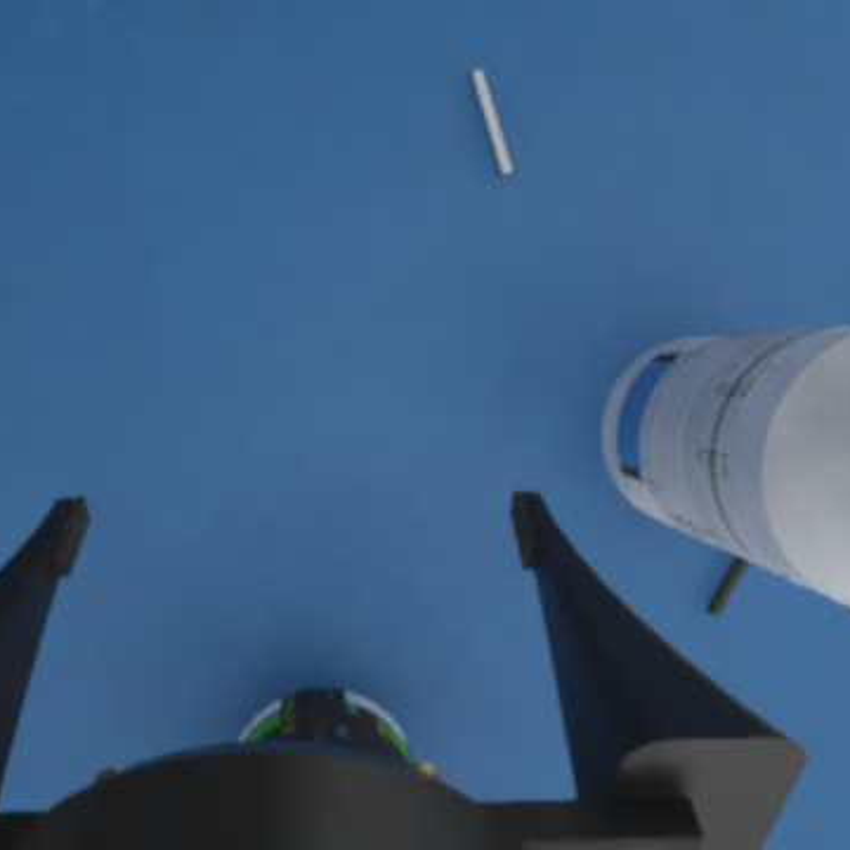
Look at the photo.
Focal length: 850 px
Question: distance left right from fingers to the driver bit? Answer in mm.
Answer: 59 millimetres right

Question: For the next grasp on point [22, 249], shift left or shift right?
Answer: left

Question: Would a 130 millimetres advance of the TCP along its approach vector fall short of the driver bit?
Answer: yes

Question: How much further along its pointing direction must the tool tip go to reach the level of point [22, 249]? Answer in mm.
Answer: about 152 millimetres

